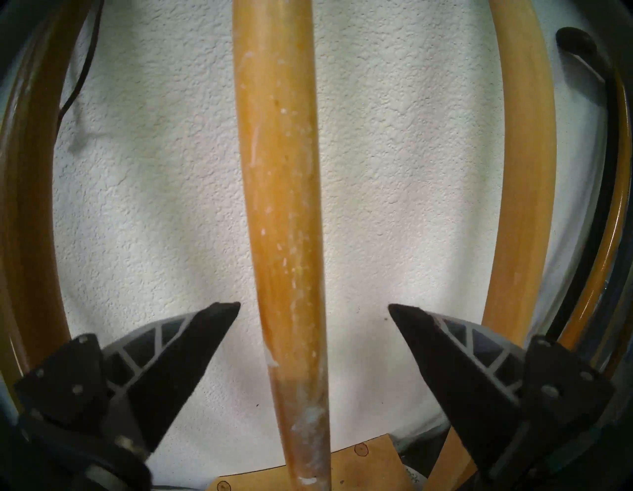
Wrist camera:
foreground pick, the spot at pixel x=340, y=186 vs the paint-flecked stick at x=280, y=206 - the paint-flecked stick at x=280, y=206
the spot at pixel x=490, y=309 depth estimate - 14.1 cm
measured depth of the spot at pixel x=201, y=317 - 9.0 cm
